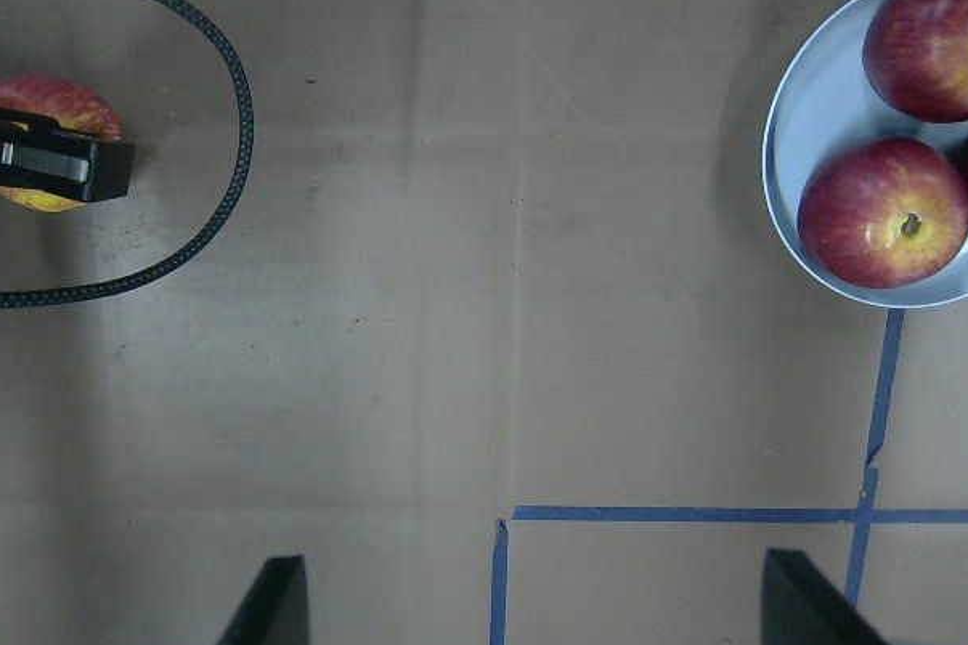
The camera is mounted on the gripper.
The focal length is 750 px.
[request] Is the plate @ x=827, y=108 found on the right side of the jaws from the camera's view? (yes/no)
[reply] Yes
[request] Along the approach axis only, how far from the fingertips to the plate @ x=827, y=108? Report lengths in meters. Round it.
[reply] About 0.28 meters.
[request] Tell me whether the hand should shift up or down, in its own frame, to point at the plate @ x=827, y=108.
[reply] Up.
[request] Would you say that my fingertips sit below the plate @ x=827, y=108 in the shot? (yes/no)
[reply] Yes.
